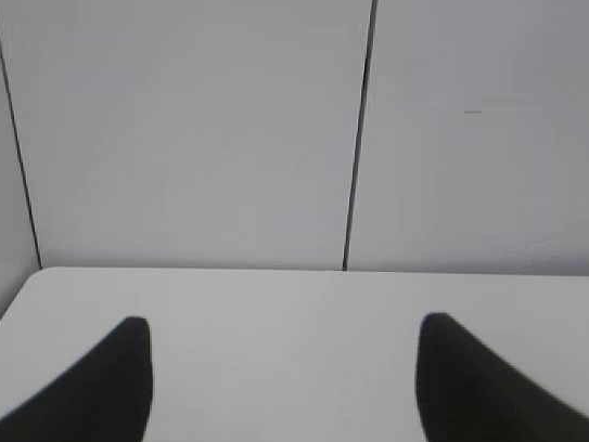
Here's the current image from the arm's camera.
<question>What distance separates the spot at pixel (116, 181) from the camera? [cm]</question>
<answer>58.7 cm.</answer>
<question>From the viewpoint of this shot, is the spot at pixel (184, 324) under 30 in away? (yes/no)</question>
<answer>Yes.</answer>
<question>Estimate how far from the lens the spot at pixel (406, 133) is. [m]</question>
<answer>0.574 m.</answer>
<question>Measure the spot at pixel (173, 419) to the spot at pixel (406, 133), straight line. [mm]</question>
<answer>362 mm.</answer>
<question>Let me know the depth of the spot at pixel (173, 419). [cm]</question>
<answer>44.2 cm.</answer>
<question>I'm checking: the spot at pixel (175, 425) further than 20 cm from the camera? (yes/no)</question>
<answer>Yes.</answer>
